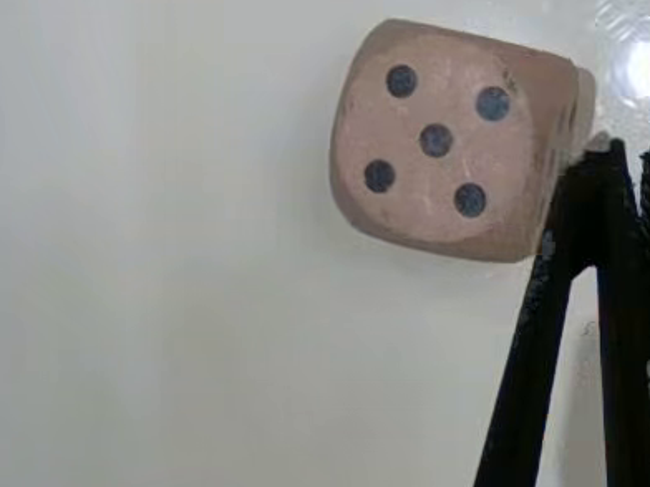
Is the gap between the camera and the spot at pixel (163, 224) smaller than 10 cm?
No.
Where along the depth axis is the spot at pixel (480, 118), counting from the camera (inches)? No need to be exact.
It's roughly 9 in from the lens.
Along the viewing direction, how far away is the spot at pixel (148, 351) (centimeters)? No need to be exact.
It's 32 cm away.
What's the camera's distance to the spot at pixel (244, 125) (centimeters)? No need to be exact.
It's about 30 cm away.
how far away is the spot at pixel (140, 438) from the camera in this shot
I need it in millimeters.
It's about 323 mm away.
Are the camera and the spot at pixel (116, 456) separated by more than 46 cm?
No.
